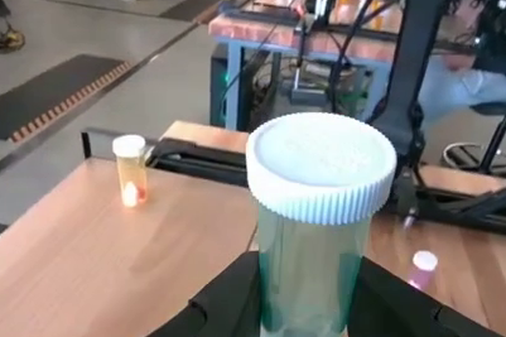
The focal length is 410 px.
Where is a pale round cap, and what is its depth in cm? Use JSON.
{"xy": [321, 158], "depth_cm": 7.6}
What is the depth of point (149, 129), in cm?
250.8
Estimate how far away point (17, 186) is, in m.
1.95
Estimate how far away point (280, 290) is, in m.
0.09
